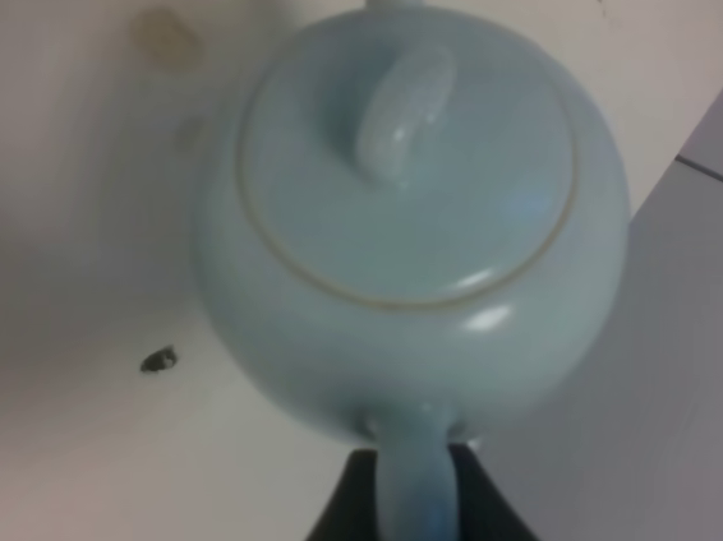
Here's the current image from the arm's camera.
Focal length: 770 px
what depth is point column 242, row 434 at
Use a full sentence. The depth at point column 242, row 434 is 27.2 cm.
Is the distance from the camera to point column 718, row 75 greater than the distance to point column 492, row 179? yes
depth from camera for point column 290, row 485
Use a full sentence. The z-distance from the camera to point column 290, row 485 is 30.3 cm.
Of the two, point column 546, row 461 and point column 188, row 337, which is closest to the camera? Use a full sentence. Comparing point column 546, row 461 and point column 188, row 337, the smaller distance from the camera belongs to point column 188, row 337.
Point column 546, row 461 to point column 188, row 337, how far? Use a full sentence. As the crow flies, point column 546, row 461 to point column 188, row 337 is 30.6 cm.
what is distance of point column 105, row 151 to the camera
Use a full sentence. The image puts point column 105, row 151 at a depth of 19.1 cm.
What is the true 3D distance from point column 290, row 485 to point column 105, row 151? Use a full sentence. From point column 290, row 485 to point column 105, row 151 it is 16.4 cm.
